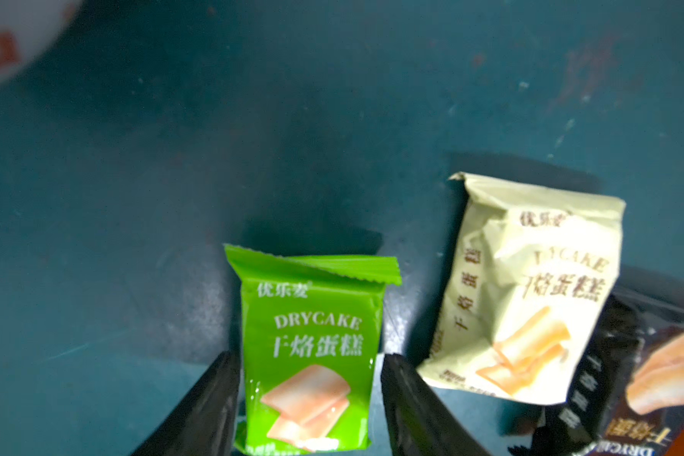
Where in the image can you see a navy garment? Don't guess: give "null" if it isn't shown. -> null
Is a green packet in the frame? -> yes
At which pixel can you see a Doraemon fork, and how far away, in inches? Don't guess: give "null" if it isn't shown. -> null
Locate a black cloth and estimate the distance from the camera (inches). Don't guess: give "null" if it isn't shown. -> null
